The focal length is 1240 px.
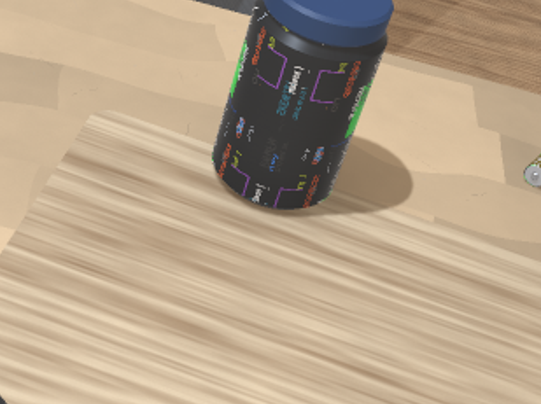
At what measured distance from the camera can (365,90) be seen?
626mm

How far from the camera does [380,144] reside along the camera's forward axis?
738mm

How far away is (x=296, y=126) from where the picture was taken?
2.042 feet

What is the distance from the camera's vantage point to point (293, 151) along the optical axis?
63.2 centimetres

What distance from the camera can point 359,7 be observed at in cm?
60.3

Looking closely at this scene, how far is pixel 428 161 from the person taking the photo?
2.417ft
